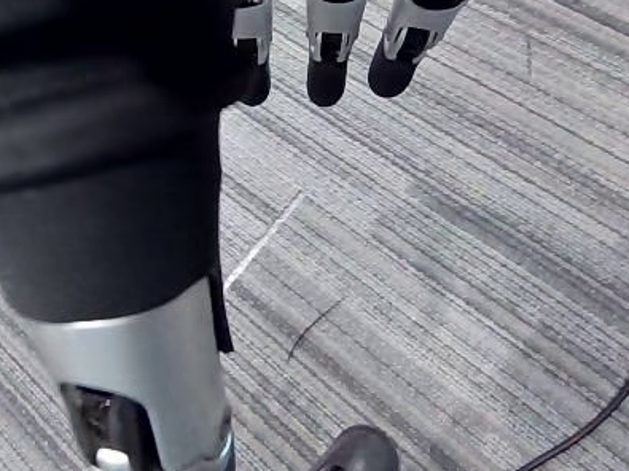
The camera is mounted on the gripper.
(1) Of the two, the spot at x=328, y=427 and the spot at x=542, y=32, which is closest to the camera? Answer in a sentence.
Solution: Pretty sure it's the spot at x=328, y=427.
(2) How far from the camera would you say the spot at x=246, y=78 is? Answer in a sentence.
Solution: The depth is 64 mm.
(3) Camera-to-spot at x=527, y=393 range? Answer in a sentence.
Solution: The spot at x=527, y=393 sits about 451 mm away.
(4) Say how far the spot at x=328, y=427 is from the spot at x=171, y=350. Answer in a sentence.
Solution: My estimate is 418 mm.
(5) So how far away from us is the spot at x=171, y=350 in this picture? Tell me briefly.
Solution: Around 63 mm.
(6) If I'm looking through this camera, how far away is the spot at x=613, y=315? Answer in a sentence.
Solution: It's about 463 mm away.
